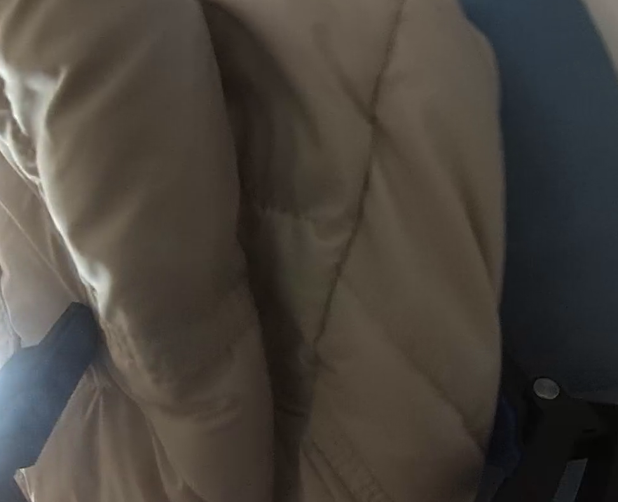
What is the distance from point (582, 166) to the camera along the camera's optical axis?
0.090 meters

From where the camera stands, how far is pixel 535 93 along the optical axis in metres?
0.099

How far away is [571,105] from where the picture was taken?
0.297 ft

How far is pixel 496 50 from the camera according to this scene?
0.107 meters

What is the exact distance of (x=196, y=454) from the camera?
7.7 cm

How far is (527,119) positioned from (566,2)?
4.4cm

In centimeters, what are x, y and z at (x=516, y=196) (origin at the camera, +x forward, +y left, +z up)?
(10.5, -6.3, 1.4)

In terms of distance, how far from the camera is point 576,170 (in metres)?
0.091

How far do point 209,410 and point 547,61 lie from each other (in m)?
0.134

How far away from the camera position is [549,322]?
0.315ft

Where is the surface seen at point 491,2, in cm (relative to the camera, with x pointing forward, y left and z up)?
(10.6, -6.8, 8.3)

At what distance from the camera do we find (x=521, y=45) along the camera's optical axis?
10.0 cm

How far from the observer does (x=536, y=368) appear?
0.097 m

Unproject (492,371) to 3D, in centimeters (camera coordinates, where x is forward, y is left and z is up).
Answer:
(7.5, -4.0, -2.7)

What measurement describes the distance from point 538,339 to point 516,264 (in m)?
0.024
